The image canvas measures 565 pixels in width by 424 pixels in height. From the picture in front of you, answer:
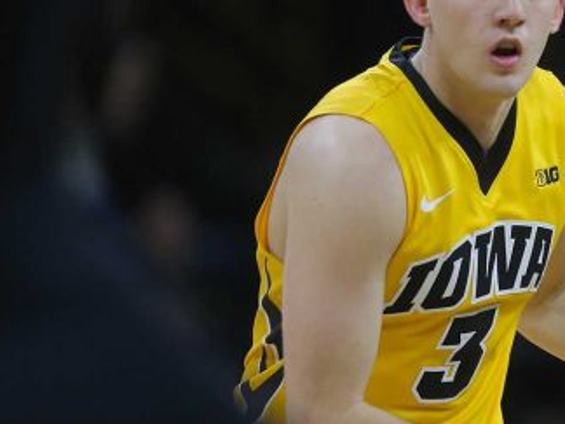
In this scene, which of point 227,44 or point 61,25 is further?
point 227,44

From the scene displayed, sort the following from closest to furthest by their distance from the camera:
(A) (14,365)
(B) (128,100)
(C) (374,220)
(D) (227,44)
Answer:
1. (A) (14,365)
2. (C) (374,220)
3. (B) (128,100)
4. (D) (227,44)

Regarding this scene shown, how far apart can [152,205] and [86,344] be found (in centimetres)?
1300

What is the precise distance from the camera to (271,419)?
34.4ft

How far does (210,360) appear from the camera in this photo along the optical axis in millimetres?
6193

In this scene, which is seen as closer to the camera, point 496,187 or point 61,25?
point 61,25

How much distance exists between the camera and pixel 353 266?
32.9 feet

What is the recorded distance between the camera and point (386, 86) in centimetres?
1071

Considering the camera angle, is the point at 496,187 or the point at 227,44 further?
the point at 227,44

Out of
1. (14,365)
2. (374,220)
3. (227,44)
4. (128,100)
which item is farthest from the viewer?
(227,44)

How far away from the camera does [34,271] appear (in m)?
5.95

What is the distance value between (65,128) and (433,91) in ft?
14.6

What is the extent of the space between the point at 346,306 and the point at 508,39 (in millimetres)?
890

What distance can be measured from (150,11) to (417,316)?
1891 centimetres

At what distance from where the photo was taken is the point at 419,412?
1078 cm

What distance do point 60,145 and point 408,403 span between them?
4.56m

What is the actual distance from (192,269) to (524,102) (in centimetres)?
867

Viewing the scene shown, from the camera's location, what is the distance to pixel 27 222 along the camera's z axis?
599cm

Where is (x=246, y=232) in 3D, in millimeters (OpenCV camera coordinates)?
(-147, 86, 21021)

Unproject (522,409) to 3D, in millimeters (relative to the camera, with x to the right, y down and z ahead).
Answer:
(918, 755, 19491)

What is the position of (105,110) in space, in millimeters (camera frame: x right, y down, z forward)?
(-629, -360, 18139)

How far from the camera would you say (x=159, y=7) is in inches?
1165

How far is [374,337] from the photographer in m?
10.0
